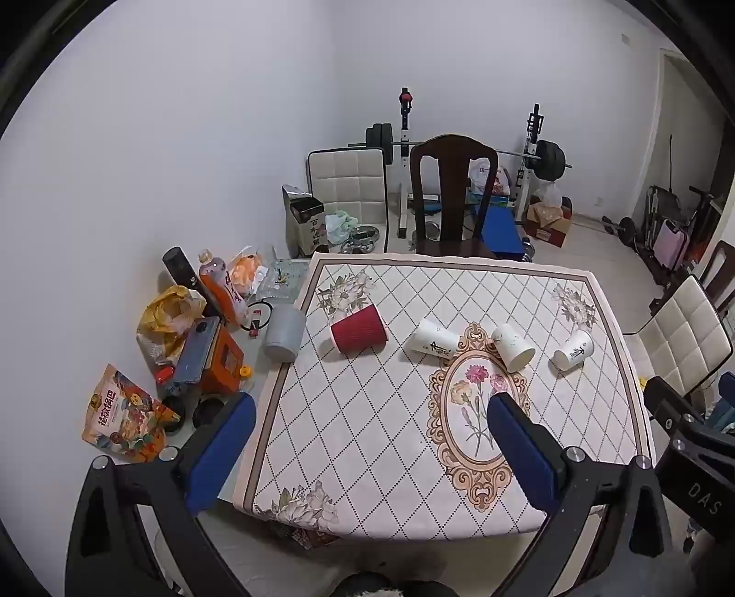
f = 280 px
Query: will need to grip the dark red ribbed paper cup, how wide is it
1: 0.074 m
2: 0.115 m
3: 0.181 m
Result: 1: 0.074 m
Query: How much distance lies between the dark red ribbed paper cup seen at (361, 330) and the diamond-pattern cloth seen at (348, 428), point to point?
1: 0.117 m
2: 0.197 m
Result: 2: 0.197 m
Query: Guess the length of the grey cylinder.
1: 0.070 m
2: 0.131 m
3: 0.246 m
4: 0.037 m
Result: 2: 0.131 m
